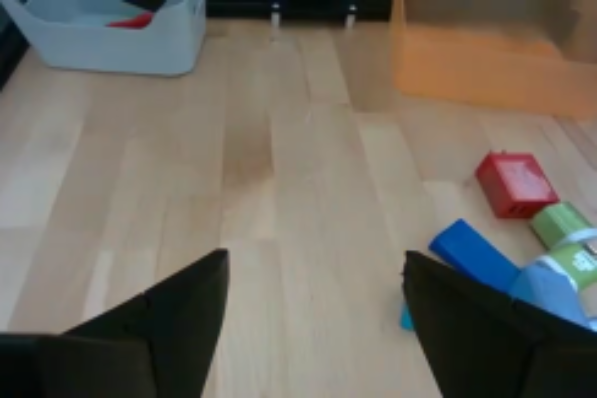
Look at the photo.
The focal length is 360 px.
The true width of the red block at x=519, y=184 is 2.1 inches.
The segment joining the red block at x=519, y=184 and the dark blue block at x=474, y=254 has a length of 3.4 inches.
